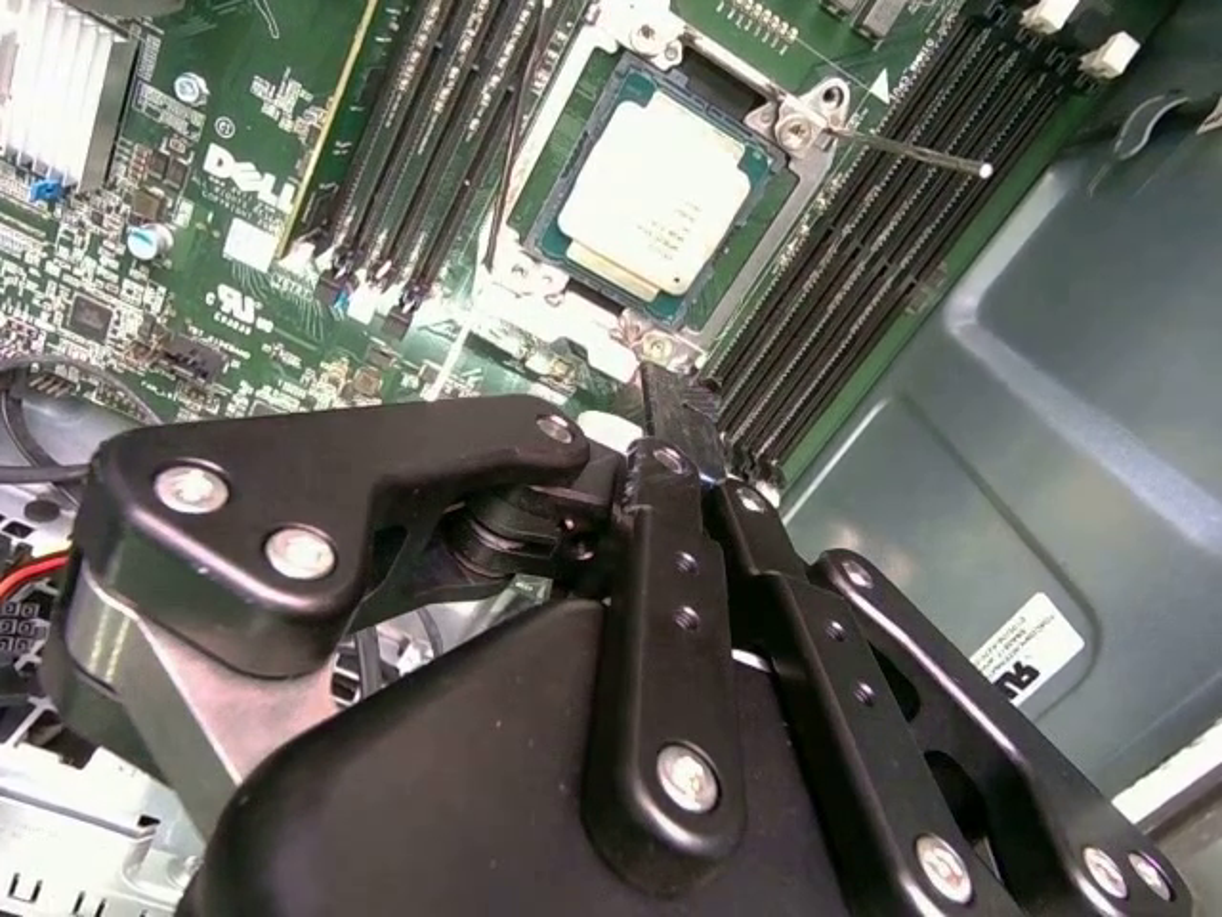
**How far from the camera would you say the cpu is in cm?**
Close to 20.4 centimeters.

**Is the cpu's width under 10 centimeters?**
yes

